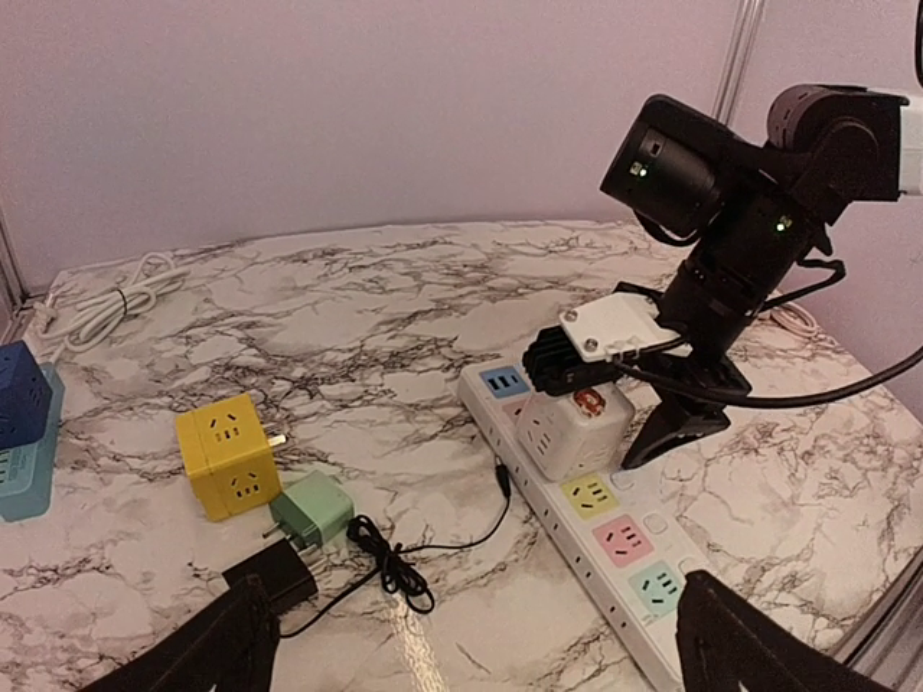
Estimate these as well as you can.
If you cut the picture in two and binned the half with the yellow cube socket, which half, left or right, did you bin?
Left.
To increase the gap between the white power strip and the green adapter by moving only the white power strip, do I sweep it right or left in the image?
Right.
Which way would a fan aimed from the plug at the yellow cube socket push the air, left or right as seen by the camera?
Left.
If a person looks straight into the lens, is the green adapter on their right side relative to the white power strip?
Yes.
